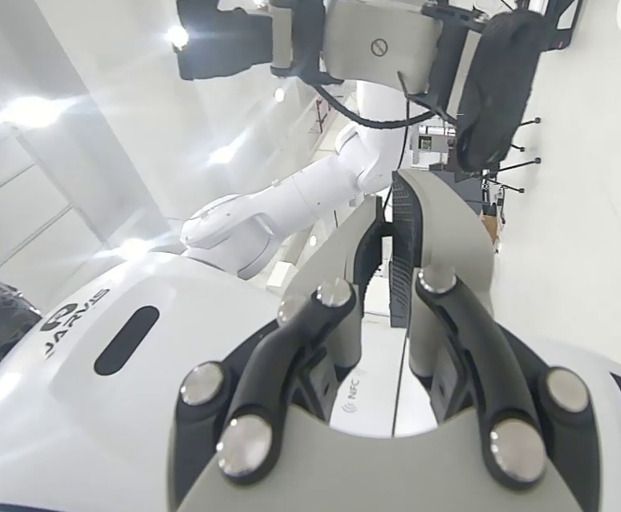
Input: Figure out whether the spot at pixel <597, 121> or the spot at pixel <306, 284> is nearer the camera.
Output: The spot at pixel <306, 284> and the spot at pixel <597, 121> differ in depth, and the closer of them is the spot at pixel <306, 284>.
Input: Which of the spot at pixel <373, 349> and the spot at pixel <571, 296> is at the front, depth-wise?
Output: Comparing the spot at pixel <373, 349> with the spot at pixel <571, 296>, the nearer to the camera is the spot at pixel <373, 349>.
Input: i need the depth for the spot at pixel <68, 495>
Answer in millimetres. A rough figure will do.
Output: In this image, the depth of the spot at pixel <68, 495> is roughly 361 millimeters.
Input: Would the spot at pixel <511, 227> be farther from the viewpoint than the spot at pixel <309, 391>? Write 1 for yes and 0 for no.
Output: 1
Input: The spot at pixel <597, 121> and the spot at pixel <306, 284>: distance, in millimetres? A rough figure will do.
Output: The actual distance between the spot at pixel <597, 121> and the spot at pixel <306, 284> is close to 2472 millimeters.
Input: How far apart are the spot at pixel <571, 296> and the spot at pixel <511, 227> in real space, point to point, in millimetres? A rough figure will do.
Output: A string stretched from the spot at pixel <571, 296> to the spot at pixel <511, 227> would measure 1846 millimeters.
